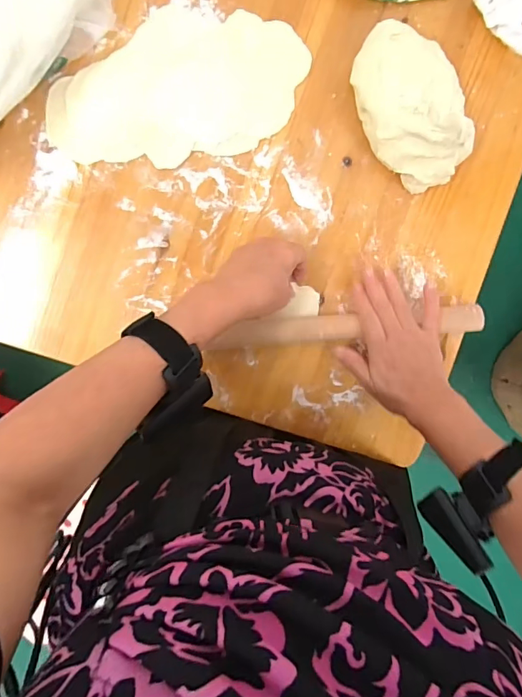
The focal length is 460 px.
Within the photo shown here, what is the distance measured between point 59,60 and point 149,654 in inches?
18.89

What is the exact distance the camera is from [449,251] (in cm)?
48.1

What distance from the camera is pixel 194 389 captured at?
0.40m

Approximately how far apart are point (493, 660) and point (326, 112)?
450 millimetres

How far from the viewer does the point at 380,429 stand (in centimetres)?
51.6

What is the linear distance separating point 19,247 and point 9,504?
11.61 inches

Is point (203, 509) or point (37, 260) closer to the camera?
point (203, 509)

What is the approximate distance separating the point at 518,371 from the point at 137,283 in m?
1.02

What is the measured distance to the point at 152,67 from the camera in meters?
0.43

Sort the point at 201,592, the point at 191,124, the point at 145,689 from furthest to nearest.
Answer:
the point at 191,124
the point at 201,592
the point at 145,689

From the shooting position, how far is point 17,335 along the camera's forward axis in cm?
48.3

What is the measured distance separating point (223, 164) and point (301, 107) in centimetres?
10.0

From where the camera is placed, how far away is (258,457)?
376 millimetres

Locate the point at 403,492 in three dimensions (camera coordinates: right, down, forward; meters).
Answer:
(0.177, 0.175, 0.589)

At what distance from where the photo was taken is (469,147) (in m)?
0.42

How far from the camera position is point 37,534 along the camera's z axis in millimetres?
295

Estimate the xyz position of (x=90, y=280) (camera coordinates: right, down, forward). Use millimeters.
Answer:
(-171, -71, 477)

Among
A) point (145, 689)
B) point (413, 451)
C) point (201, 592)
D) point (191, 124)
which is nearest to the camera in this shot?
point (145, 689)

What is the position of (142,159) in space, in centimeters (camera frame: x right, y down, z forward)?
(-12.0, -19.2, 45.9)

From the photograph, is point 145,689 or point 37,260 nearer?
point 145,689

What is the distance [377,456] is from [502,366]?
2.920ft

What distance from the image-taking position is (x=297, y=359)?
0.50 m

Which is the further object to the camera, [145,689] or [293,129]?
[293,129]
